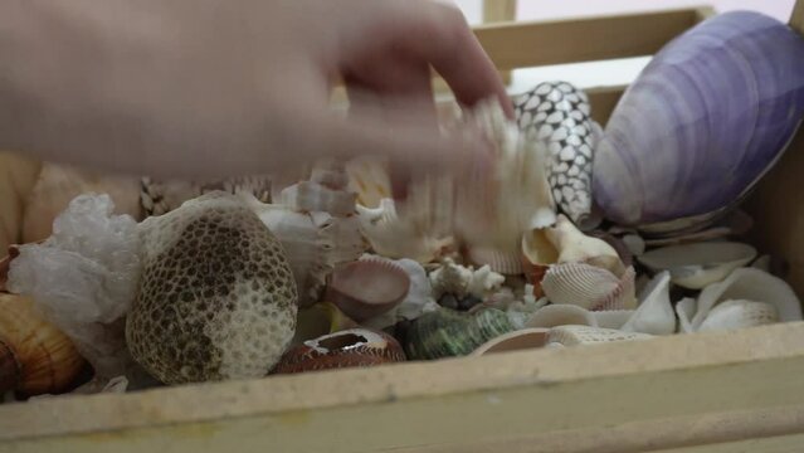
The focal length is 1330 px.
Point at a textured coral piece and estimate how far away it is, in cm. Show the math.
Position in the image: (212, 293)
Opposite edges: (201, 379), (219, 193)
Span in pixels = √((219 - 201)² + (379 - 193)²) = 187 px
Actual span ≈ 7.0 cm
Depth = focal length · actual span / span in pixels = 1330 · 7.0 / 187 = 49.8 cm
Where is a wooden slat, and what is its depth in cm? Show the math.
Position in the image: (574, 42)
Opposite edges: (336, 87), (710, 11)
Span in pixels = √((710 - 336)² + (87 - 11)²) = 382 px
Actual span ≈ 20.0 cm
Depth = focal length · actual span / span in pixels = 1330 · 20.0 / 382 = 69.6 cm
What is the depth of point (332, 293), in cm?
56.0
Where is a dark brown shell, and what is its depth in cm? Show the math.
Position in the image: (342, 351)
Opposite edges: (279, 360), (399, 345)
Span in pixels = √((399 - 279)² + (360 - 345)²) = 121 px
Actual span ≈ 4.7 cm
Depth = focal length · actual span / span in pixels = 1330 · 4.7 / 121 = 51.7 cm
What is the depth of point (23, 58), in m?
0.401
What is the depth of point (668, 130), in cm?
60.6
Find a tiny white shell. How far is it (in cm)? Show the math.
Position in the image: (698, 262)
Opposite edges: (642, 263), (755, 256)
Span in pixels = √((755 - 642)² + (263 - 256)²) = 113 px
Actual span ≈ 5.3 cm
Depth = focal length · actual span / span in pixels = 1330 · 5.3 / 113 = 62.4 cm
